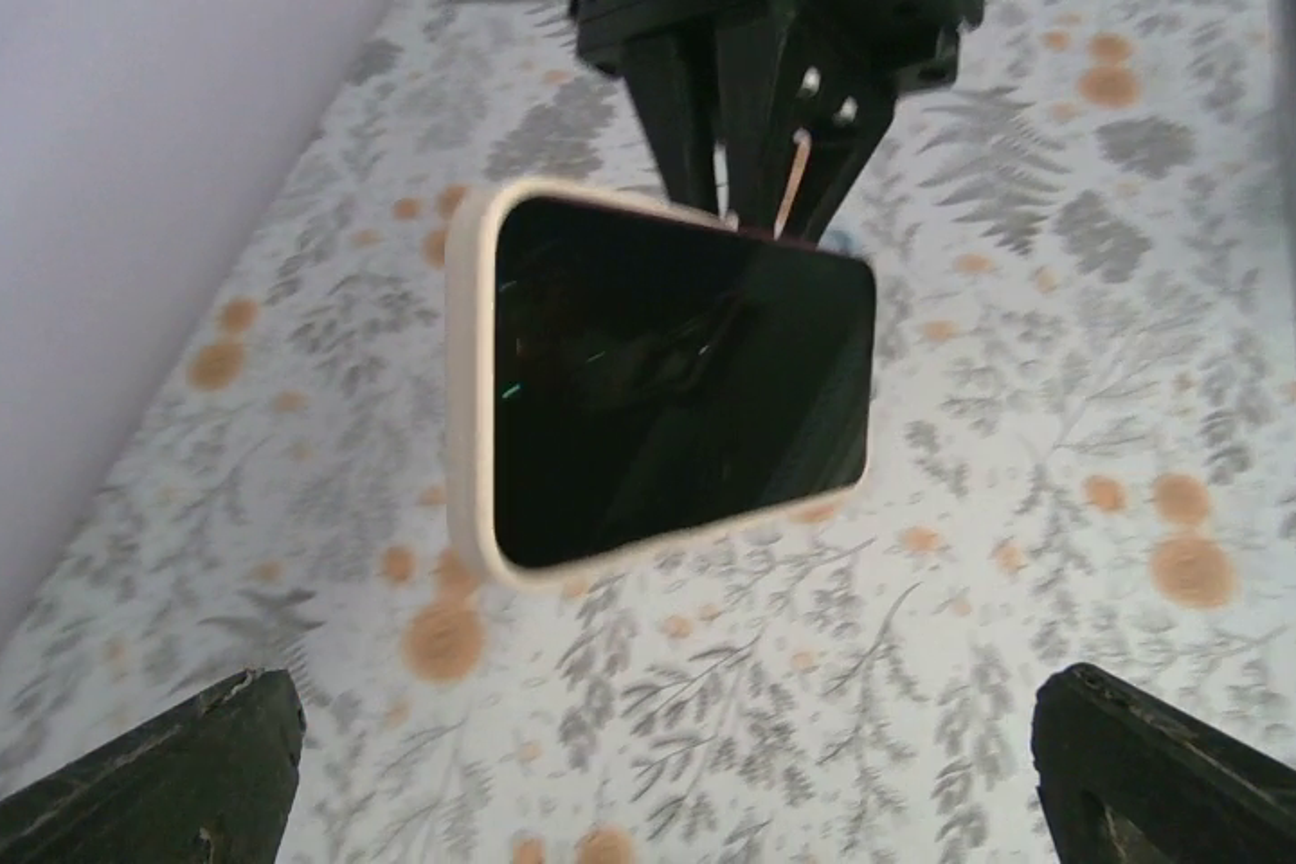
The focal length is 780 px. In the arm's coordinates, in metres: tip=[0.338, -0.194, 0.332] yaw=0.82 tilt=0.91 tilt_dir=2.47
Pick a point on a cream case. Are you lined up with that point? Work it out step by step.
Cream case: at (479, 216)
Spot straight below the gripper: (735, 795)
Error right in the picture ≈ -0.030 m
Error up in the picture ≈ 0.079 m
Picture right, in the arm's axes = (cos(yaw), sin(yaw)) = (cos(0.82), sin(0.82)) = (0.682, 0.731)
Picture up, in the arm's axes = (-sin(yaw), cos(yaw)) = (-0.731, 0.682)
Move = error right · picture right + error up · picture up = -0.030 · (0.682, 0.731) + 0.079 · (-0.731, 0.682) = (-0.078, 0.032) m
New position = tip + move = (0.338, -0.194) + (-0.078, 0.032) = (0.260, -0.162) m
Length of the move = √((-0.078)² + 0.032²) = 0.084 m
Lined up (within 0.02 m)? 0.084 ≥ 0.02, so no
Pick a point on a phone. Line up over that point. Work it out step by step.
Phone: at (659, 337)
Spot straight below the gripper: (735, 795)
Error right in the picture ≈ -0.004 m
Error up in the picture ≈ 0.079 m
Picture right, in the arm's axes = (cos(yaw), sin(yaw)) = (cos(0.82), sin(0.82)) = (0.682, 0.731)
Picture up, in the arm's axes = (-sin(yaw), cos(yaw)) = (-0.731, 0.682)
Move = error right · picture right + error up · picture up = -0.004 · (0.682, 0.731) + 0.079 · (-0.731, 0.682) = (-0.060, 0.051) m
New position = tip + move = (0.338, -0.194) + (-0.060, 0.051) = (0.278, -0.143) m
Length of the move = √((-0.060)² + 0.051²) = 0.079 m
Lined up before the move (within 0.02 m)? 0.079 ≥ 0.02, so no
